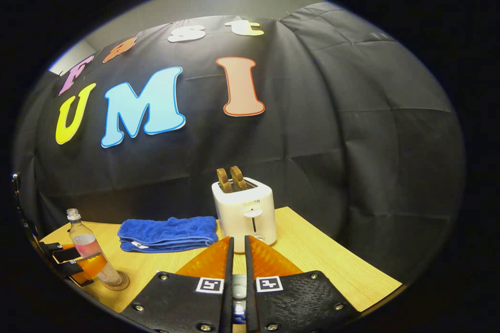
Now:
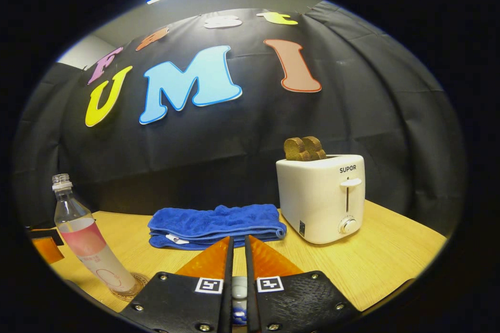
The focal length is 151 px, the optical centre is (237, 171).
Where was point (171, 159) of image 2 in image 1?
[129, 179]
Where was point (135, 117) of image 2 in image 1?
[97, 140]
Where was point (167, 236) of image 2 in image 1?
[132, 243]
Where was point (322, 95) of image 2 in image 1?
[264, 116]
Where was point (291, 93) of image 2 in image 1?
[232, 117]
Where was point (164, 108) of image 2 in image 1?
[121, 133]
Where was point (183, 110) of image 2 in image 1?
[136, 137]
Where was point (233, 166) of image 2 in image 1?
[178, 185]
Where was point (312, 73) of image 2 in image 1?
[258, 94]
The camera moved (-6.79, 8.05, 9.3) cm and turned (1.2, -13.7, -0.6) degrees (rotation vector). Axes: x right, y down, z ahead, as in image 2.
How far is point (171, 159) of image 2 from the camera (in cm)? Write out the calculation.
Same point in image 1: (129, 179)
Lens distortion: too large to triangulate
Estimated depth ≈ 42.2 cm
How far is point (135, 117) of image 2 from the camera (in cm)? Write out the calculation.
Same point in image 1: (97, 140)
Lens distortion: too large to triangulate
Estimated depth ≈ 41.3 cm
